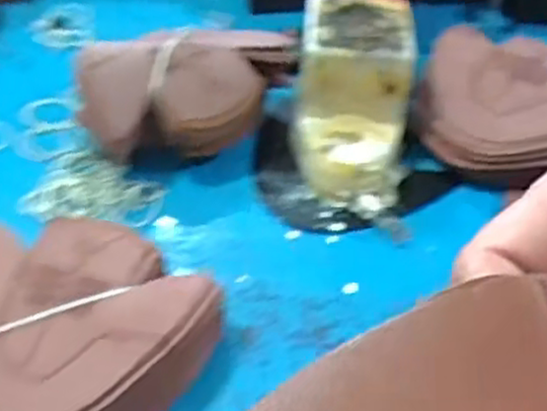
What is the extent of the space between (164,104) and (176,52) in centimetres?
7.5

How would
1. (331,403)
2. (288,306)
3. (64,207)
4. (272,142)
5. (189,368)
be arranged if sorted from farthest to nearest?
(272,142) > (64,207) > (288,306) > (189,368) > (331,403)

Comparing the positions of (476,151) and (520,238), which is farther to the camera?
(476,151)

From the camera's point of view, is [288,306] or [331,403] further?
[288,306]

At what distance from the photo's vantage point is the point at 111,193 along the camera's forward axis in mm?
704

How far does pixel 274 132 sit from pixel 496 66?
23.6 cm

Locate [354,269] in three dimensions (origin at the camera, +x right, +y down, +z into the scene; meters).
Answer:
(0.069, 0.055, 0.663)

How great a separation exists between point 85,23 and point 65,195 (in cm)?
31.4

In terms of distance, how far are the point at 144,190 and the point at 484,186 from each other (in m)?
0.323

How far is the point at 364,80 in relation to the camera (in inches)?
28.79

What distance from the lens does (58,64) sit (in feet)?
2.847

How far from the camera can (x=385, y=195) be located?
715mm

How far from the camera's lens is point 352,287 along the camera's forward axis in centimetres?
64.7

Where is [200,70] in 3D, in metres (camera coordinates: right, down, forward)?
(-0.071, -0.132, 0.730)

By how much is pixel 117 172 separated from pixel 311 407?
1.944 feet

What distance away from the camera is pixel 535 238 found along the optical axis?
0.639ft

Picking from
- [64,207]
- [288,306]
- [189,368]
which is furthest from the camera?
[64,207]

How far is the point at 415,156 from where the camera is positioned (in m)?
0.759

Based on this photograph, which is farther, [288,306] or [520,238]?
[288,306]

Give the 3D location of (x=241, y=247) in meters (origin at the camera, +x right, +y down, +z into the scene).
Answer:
(-0.029, 0.037, 0.668)

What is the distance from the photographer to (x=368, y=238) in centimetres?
68.8

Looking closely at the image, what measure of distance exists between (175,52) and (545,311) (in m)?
0.614

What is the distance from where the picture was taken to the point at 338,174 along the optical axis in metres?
0.706
